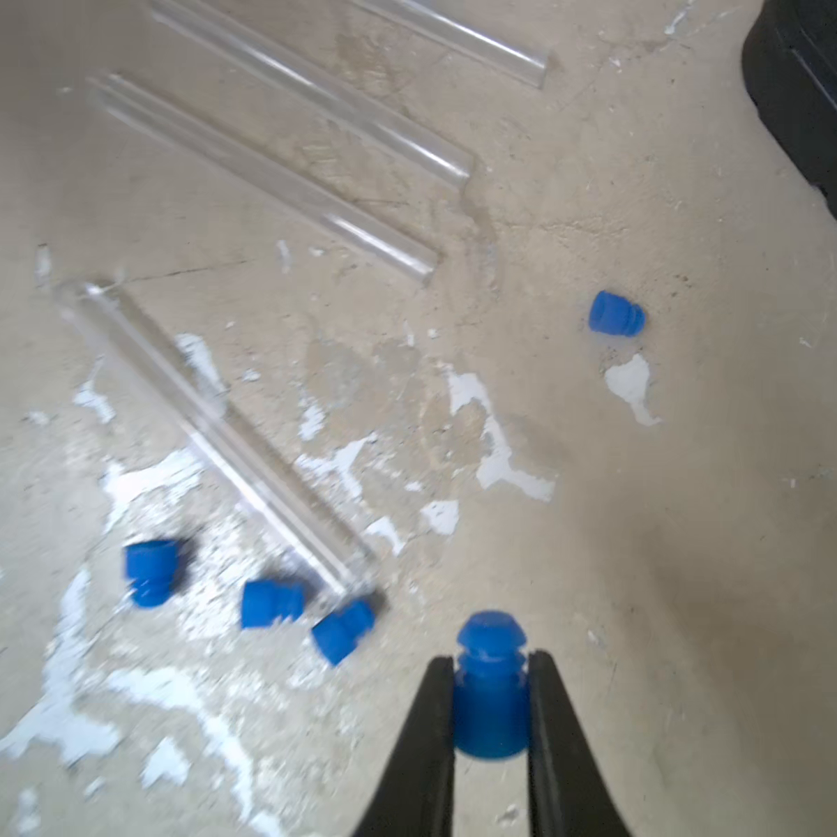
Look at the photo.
closer to camera (the blue stopper at (489, 678) vs the tube at (135, 106)): The blue stopper
the tube at (135, 106) ↔ the blue stopper at (489, 678) distance: 24 centimeters
